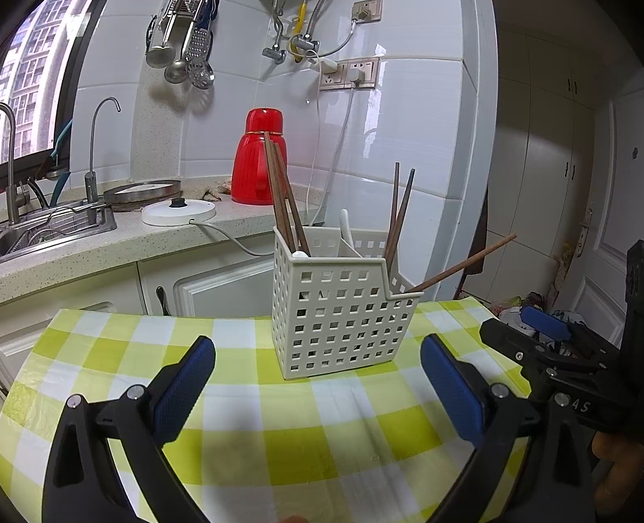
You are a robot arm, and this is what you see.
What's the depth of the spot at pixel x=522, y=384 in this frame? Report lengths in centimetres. 25.5cm
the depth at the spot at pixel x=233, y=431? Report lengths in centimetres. 18.3cm
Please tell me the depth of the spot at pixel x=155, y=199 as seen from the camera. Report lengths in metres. 0.470m
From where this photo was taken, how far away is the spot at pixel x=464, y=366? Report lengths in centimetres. 8.3cm
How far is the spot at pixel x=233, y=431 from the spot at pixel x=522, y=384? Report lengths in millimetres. 383mm
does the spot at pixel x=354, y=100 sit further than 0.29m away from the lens yes
